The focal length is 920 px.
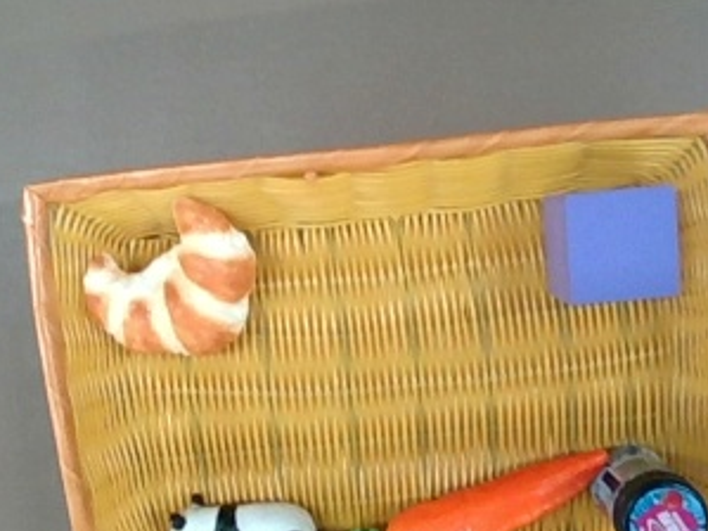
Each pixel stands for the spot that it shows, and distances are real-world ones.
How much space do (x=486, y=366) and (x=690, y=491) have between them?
0.14 m

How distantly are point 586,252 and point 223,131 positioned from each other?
0.758 ft

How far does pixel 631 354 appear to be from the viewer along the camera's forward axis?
55.7 centimetres

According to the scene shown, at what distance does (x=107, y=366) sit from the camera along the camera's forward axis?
55.2 cm

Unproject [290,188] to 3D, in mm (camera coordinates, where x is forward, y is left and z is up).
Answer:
(525, 36, 43)

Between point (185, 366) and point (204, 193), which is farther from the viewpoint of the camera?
point (185, 366)

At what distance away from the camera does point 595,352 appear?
558mm

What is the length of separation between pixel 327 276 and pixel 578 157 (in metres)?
0.16

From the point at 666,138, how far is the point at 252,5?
0.846ft

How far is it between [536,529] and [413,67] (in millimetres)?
293

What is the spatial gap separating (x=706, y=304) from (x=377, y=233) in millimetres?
197

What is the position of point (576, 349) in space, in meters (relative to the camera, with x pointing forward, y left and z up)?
(0.559, -0.136, -0.052)

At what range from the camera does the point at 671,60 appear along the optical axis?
1.843 feet

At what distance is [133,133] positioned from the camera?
1.878ft

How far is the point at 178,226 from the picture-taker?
0.53m

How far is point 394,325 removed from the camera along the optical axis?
0.56 m

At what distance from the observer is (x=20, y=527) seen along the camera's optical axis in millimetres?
579

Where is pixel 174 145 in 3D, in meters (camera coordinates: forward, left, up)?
(0.572, 0.111, 0.073)

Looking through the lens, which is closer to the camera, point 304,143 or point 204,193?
point 204,193

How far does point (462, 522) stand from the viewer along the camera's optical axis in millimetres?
535
